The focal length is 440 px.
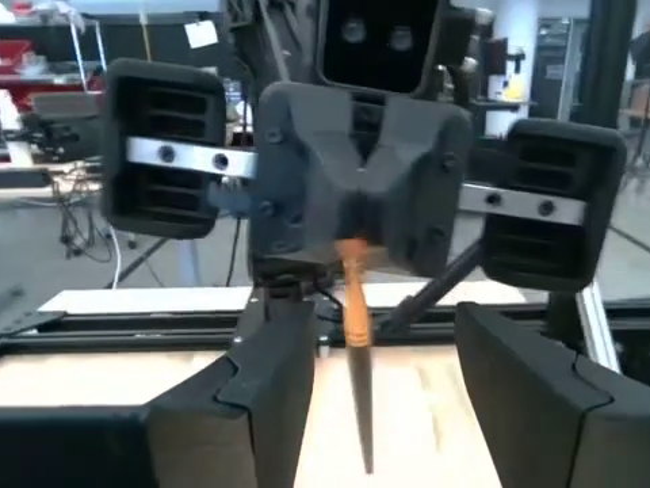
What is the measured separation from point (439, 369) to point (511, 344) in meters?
0.468

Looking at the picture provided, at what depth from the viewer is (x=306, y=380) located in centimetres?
9.5

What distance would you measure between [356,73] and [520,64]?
167.17 inches

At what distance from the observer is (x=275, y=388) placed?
71 mm

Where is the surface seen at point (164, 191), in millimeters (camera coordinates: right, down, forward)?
(-61, -20, 170)

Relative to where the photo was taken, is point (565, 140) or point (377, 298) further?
point (377, 298)

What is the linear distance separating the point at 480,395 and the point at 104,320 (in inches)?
25.25

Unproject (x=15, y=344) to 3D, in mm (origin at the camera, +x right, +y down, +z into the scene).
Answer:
(-400, 131, 585)

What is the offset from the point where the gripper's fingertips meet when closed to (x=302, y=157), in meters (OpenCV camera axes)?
(-0.023, -0.048, 0.033)

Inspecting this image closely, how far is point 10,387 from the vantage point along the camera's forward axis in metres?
0.521

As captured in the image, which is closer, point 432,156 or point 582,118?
point 432,156

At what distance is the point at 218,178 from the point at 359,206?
9.3 centimetres

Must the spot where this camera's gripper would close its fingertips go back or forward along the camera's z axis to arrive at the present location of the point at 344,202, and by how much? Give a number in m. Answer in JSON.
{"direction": "back", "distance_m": 0.019}

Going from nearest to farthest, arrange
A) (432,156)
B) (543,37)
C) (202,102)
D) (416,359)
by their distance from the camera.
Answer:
(432,156) < (202,102) < (416,359) < (543,37)

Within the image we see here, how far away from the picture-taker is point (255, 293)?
658 millimetres

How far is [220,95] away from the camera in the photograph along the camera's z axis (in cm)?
16.2

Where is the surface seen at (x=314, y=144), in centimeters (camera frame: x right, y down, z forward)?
(-0.3, -2.7, 11.8)

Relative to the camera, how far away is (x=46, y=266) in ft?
10.226

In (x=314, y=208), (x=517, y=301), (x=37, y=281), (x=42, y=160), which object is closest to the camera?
(x=314, y=208)

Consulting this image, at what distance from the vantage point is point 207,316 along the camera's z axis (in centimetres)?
62.4

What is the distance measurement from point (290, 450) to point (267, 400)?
21 mm

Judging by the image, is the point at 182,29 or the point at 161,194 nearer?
the point at 161,194

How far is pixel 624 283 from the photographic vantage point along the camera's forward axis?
8.476 feet

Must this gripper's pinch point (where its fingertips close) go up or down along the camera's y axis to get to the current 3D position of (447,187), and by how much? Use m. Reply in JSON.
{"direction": "up", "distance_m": 0.038}

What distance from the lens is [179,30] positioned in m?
4.299

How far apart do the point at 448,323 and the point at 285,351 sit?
0.543 metres

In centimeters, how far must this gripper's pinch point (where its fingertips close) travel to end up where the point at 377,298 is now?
56.2
